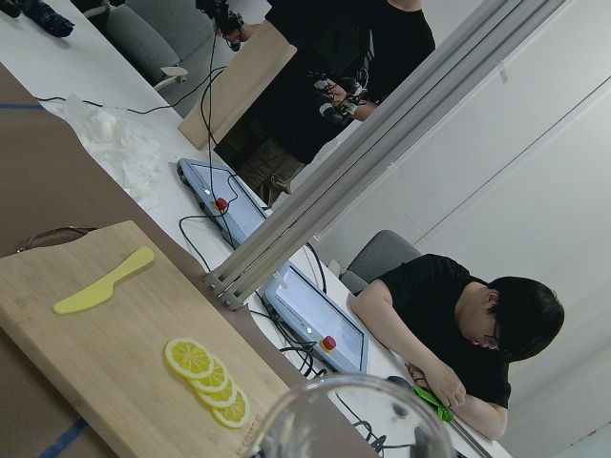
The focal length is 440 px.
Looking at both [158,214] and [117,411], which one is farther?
[158,214]

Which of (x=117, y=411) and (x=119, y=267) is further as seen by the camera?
(x=119, y=267)

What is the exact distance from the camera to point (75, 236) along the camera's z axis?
53.5 centimetres

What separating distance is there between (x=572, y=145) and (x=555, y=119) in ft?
0.519

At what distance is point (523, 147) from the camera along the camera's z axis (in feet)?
7.449

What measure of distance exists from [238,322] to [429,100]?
39.3 cm

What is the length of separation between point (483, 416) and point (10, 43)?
1.511 meters

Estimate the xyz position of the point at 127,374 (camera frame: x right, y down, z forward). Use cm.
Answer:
(-17.5, 14.4, 43.2)

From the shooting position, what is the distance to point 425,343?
1314mm

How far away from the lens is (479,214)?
240.3 centimetres

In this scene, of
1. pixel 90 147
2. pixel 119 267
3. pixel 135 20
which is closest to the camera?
pixel 119 267

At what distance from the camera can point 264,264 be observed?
622mm

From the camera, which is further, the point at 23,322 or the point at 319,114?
the point at 319,114

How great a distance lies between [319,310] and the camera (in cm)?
105.2

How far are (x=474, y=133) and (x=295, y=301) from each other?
172.2cm

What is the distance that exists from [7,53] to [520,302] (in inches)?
51.12

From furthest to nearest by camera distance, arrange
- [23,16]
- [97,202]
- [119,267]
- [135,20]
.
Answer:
[135,20] → [23,16] → [97,202] → [119,267]

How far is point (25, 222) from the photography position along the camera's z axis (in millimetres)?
497

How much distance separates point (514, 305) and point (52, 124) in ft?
3.534

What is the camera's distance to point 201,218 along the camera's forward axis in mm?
1004

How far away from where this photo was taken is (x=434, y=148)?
237.2 centimetres

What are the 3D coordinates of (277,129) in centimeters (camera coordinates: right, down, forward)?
(-10.5, -35.1, 157.6)

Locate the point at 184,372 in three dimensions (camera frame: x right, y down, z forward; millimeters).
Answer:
(-131, 156, 475)
